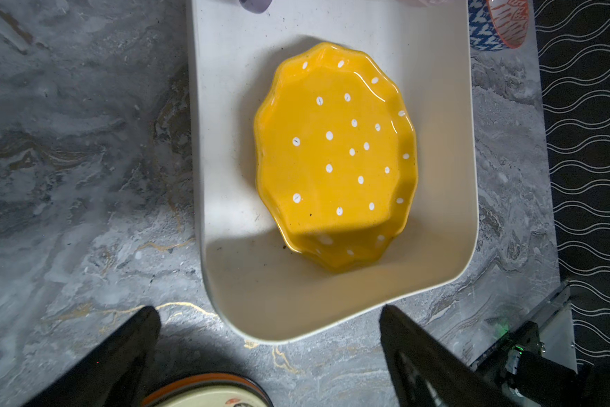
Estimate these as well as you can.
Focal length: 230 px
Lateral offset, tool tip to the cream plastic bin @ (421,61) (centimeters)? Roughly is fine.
16 cm right.
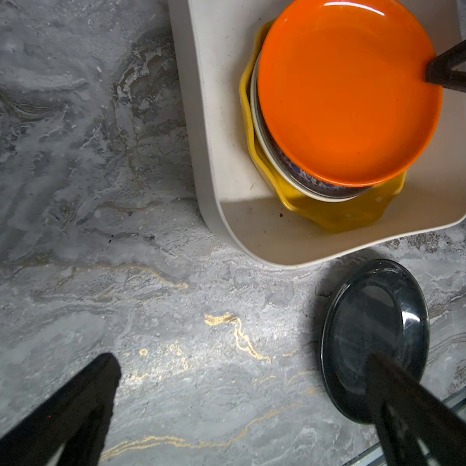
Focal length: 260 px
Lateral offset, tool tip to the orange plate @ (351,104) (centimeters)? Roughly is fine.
10 cm right.
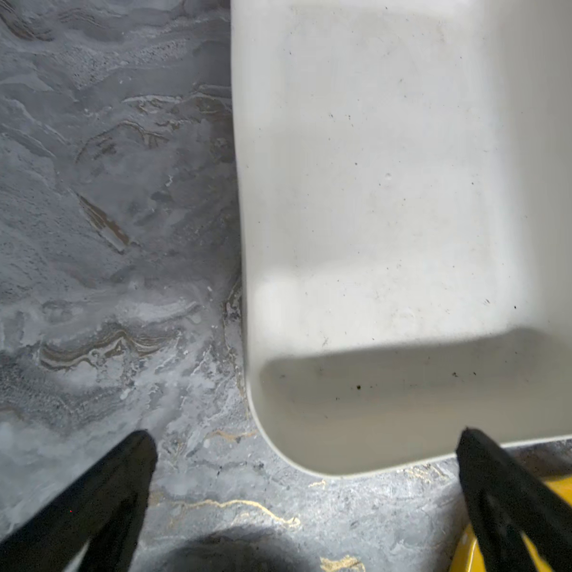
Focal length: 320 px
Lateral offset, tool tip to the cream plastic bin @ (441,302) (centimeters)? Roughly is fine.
11 cm right.
